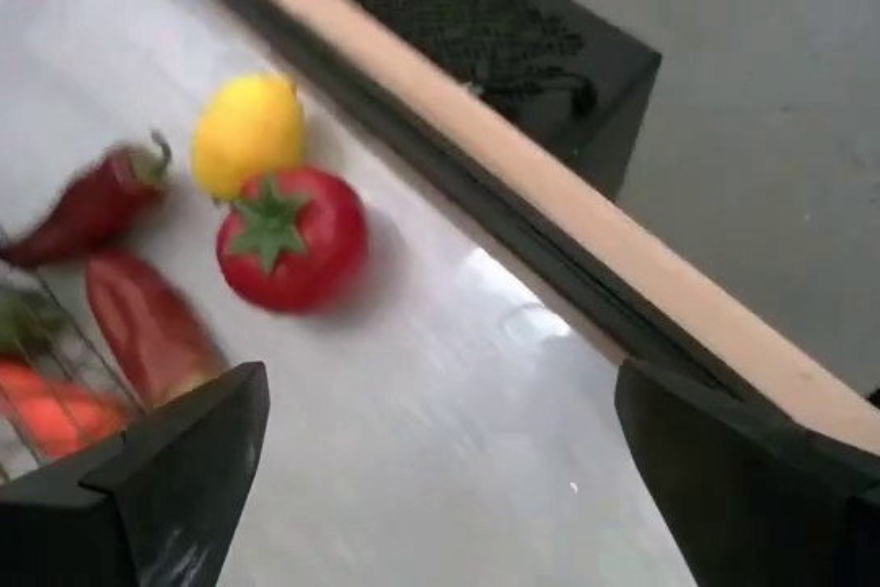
[request] Estimate the tomato located at 292,235's real width, not how big it looks in the image. A rough figure will do.
[reply] around 6 cm
[request] Now find how far the lemon located at 248,139 is from the tomato located at 292,235. A rough figure will do.
[reply] around 7 cm
[request] What is the depth value of the tomato located at 292,235? A rough figure will do.
[reply] around 21 cm
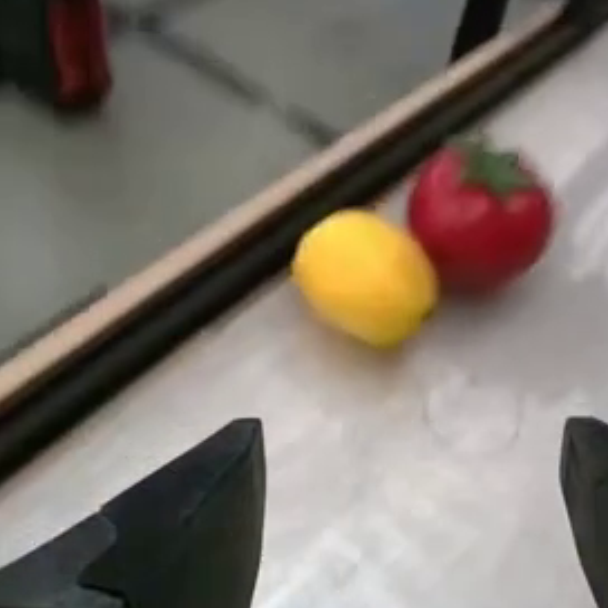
[request] Estimate the lemon located at 363,269's real width, not how big it looks in the image. A rough figure will do.
[reply] around 6 cm
[request] What is the depth value of the lemon located at 363,269? A rough figure will do.
[reply] around 31 cm
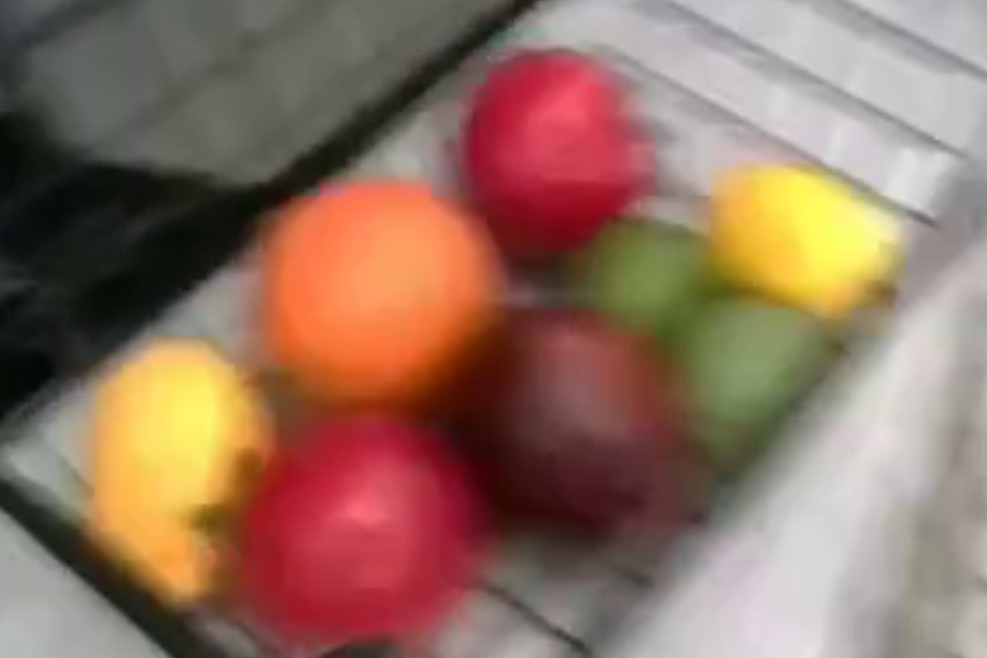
[request] Estimate the dark red fruit located at 579,449's real width, not how big it looks in the image. A rough figure will do.
[reply] around 6 cm
[request] What is the depth value of the red tomato located at 362,512? A rough figure will do.
[reply] around 29 cm
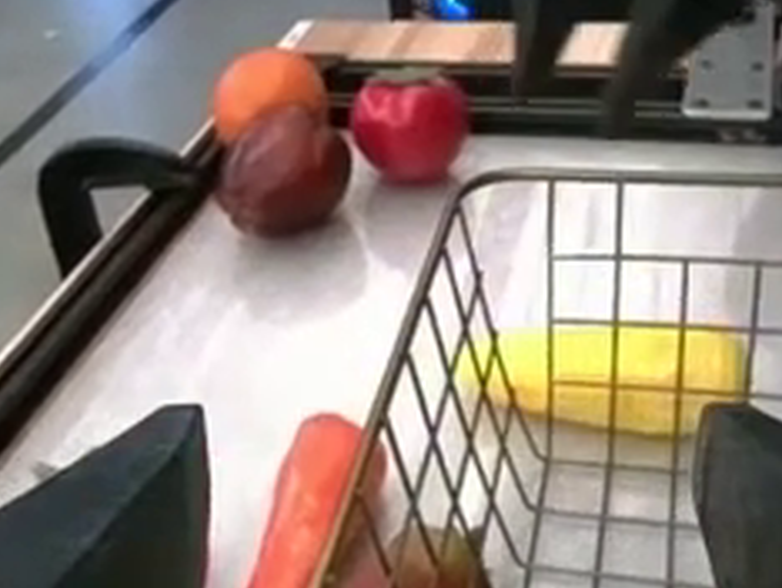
[request] What is the depth value of the red pepper located at 315,476? A rough figure will do.
[reply] around 41 cm
